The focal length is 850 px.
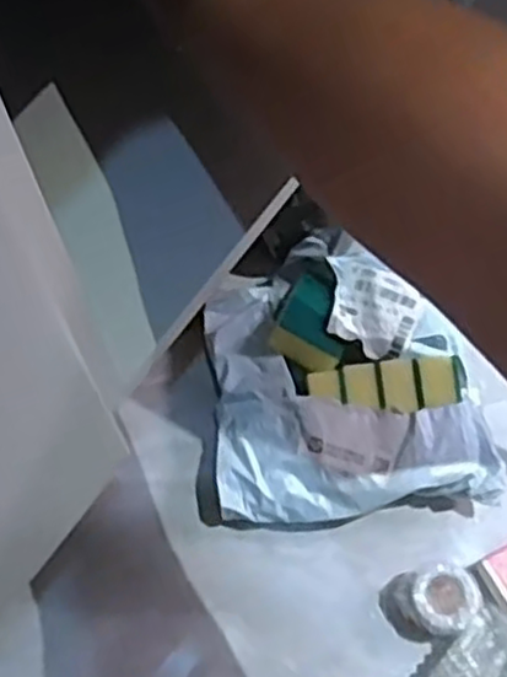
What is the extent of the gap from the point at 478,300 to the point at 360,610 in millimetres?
497

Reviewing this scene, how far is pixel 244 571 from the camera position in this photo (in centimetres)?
72.9

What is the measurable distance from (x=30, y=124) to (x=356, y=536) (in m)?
0.439

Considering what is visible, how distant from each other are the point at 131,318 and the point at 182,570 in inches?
13.65

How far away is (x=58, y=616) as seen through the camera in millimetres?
716

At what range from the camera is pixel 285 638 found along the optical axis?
2.330ft

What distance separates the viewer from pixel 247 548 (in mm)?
736

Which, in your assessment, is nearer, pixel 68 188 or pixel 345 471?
pixel 68 188

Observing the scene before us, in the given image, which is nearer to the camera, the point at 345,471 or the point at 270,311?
the point at 345,471

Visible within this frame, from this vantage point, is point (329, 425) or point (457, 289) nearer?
point (457, 289)

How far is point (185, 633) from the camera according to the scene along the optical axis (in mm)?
712

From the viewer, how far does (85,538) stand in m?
0.739

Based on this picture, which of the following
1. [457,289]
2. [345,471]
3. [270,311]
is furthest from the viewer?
[270,311]

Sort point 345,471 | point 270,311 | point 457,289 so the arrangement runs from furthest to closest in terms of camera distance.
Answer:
point 270,311 → point 345,471 → point 457,289

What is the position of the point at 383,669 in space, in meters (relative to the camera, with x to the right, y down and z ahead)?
(0.102, 0.261, 0.698)

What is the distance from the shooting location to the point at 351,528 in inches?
29.04

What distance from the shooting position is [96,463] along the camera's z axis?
400 mm

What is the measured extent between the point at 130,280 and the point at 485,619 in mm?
402

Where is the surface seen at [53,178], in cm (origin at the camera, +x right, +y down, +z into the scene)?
(-11.7, -9.3, 48.5)

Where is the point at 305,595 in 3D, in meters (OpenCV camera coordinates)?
(0.042, 0.212, 0.723)

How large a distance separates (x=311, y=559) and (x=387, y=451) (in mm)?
119

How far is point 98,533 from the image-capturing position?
2.431 feet

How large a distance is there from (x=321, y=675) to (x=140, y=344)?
15.00 inches
